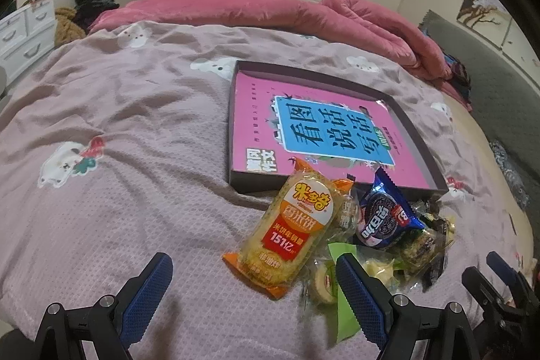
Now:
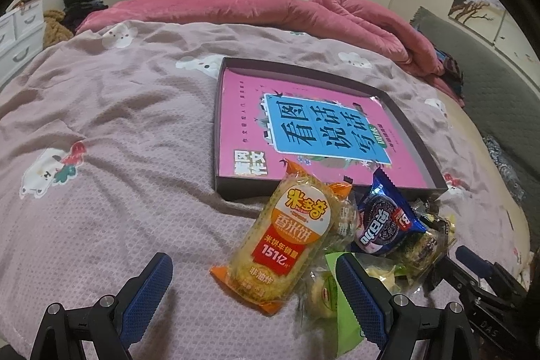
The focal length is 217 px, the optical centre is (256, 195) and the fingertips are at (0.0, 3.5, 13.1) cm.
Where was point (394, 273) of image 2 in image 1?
[392, 267]
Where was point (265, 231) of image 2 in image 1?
[274, 220]
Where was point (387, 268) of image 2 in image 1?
[386, 261]
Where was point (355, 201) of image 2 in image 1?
[357, 197]
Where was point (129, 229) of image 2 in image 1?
[148, 216]
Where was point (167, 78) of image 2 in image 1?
[183, 79]
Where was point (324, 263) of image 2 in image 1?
[327, 253]
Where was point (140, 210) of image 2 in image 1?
[159, 200]
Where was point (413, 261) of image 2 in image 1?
[411, 258]
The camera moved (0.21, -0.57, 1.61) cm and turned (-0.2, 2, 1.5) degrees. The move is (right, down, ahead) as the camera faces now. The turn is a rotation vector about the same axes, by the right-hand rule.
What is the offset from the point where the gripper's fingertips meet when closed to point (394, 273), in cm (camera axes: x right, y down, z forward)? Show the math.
Match in image 1: (392, 267)
Lens distortion: too large to triangulate
Estimated depth ≈ 15.9 cm
Right of the camera ≈ 12.6 cm
Down from the camera ≈ 7.1 cm
Offset = (right, down, depth) − fingertips = (12.6, 7.1, 15.9) − (0.0, 3.5, 13.1) = (12.6, 3.6, 2.8) cm
Is that point where the fingertips would close? no
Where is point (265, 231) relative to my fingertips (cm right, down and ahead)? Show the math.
Match in image 1: (274, 220)
Lens distortion: small
With the camera's turn undone = (274, 220) rotated by (0.2, -2, -1.5) degrees = (267, 219)
Disparity in y = 219 − 231 = -12 px
Pixels from centre = 219 − 195 = 24 px
Depth = (focal length × move down − pixels from centre × move ahead) / disparity = (217 × (-0.57) − 24 × 1.61) / (-12) = (-123.69 − 38.64) / (-12) = -162.33 / (-12) = 13.5 cm
Right of the camera = (x − centre x) × depth / focal length = (265 − 256) × 13.5 / 217 = 0.6 cm
Down from the camera = (y − centre y) × depth / focal length = (231 − 195) × 13.5 / 217 = 2.2 cm
Offset = (right, down, depth) − fingertips = (0.6, 2.2, 13.5) − (0.0, 3.5, 13.1) = (0.6, -1.3, 0.4) cm
Is that point where the fingertips would close? maybe
